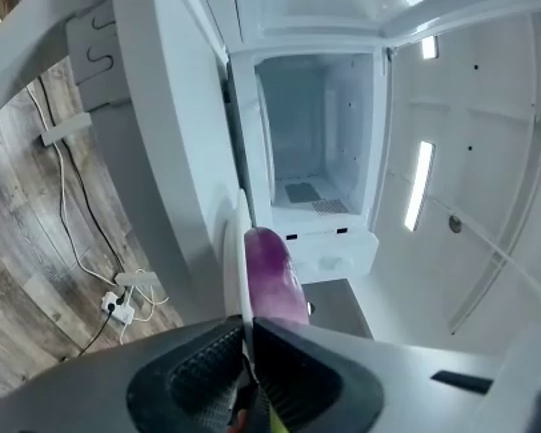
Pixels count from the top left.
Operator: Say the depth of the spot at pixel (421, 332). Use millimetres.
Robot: 2451 millimetres
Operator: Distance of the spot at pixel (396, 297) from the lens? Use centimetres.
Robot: 300.5 centimetres
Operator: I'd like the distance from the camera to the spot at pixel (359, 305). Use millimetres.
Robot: 2974 millimetres
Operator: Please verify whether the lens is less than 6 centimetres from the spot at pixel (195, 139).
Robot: no
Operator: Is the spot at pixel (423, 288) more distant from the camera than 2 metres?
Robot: yes
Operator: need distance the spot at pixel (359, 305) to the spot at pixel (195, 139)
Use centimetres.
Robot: 354.8 centimetres
